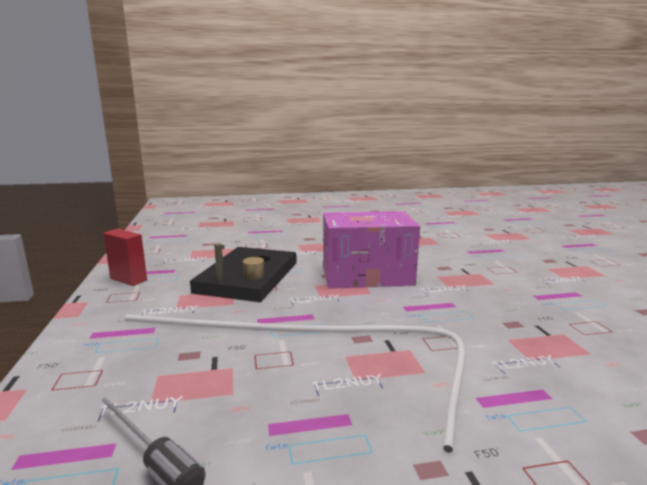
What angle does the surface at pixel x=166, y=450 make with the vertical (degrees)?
82°
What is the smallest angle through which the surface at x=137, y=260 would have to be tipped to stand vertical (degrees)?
0°
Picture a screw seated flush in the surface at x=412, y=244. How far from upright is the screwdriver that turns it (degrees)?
90°
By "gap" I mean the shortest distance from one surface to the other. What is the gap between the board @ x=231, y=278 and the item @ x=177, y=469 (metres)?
0.192 meters
